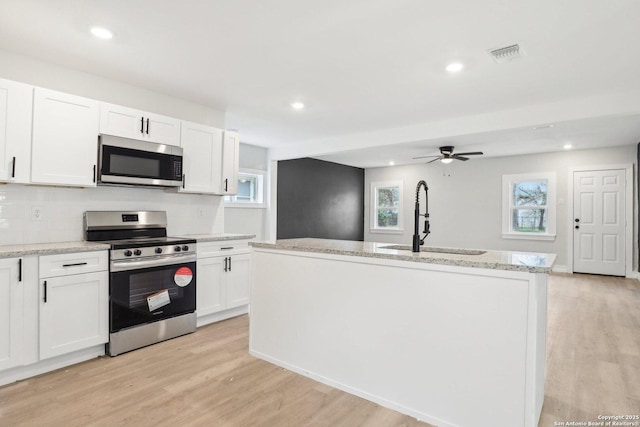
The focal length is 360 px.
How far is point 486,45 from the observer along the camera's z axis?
2.69 meters

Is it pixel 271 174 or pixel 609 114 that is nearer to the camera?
pixel 609 114

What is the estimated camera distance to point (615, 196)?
637 centimetres

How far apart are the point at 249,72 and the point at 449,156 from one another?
4.12 meters

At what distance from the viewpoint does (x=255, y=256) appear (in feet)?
9.39

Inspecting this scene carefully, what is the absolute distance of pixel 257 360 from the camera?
2.79m

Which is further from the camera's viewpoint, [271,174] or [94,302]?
[271,174]

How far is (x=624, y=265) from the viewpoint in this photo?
6297 millimetres

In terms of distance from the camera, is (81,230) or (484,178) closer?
(81,230)

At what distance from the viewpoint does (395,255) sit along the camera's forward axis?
2.11 m

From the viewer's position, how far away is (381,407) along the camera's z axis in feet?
6.97

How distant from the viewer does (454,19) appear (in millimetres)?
2354

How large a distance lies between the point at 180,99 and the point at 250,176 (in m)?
2.72

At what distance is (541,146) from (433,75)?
13.6 ft

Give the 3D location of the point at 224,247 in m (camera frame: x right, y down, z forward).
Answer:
(-1.00, 0.36, 3.75)

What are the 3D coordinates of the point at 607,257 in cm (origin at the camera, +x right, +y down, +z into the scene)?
(515, 79, 642)

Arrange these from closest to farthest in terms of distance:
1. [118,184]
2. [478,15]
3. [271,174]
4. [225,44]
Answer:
[478,15], [225,44], [118,184], [271,174]

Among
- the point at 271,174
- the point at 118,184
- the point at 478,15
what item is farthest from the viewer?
the point at 271,174

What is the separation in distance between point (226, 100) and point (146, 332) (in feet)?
8.25

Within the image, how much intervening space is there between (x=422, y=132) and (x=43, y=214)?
173 inches

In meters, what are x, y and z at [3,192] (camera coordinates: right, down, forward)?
(-2.49, -0.17, 2.82)

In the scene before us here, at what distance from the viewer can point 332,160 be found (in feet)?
26.9

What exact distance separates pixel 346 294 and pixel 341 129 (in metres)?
3.51
